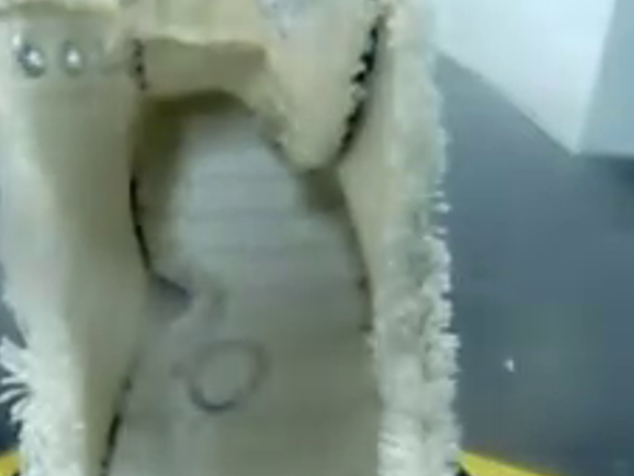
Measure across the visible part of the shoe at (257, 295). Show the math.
True size ≈ 7.2 cm
Opposite edges: (19, 323), (447, 273)
Apparent size = √((447 - 19)² + (323 - 273)²) = 431 px
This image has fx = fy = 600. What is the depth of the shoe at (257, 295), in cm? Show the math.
Depth = focal length × true size / apparent size = 600 × 7.2 / 431 = 10.0 cm
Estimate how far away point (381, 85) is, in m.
0.112
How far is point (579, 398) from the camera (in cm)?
15.5
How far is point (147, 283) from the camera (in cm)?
17.3
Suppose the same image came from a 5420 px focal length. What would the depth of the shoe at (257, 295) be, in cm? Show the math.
Depth = focal length × true size / apparent size = 5420 × 7.2 / 431 = 90.5 cm
